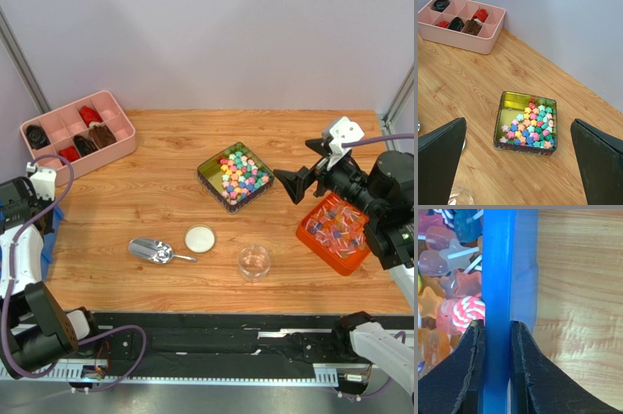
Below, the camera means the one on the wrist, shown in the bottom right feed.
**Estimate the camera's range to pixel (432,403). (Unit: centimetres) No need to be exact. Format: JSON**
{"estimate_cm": 7}

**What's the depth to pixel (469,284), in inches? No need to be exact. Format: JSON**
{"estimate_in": 9}

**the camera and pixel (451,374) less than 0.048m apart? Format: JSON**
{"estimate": false}

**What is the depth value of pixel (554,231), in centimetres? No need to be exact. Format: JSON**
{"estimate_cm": 23}

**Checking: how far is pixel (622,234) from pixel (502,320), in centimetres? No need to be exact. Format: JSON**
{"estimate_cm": 12}

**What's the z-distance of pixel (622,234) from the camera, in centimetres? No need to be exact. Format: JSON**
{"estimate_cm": 23}

